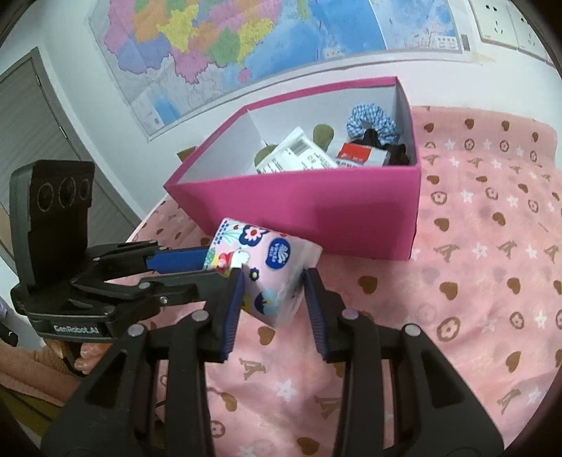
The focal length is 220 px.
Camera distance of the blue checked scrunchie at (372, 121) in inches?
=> 11
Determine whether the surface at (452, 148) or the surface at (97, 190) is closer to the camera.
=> surface at (452, 148)
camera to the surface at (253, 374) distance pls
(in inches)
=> 6
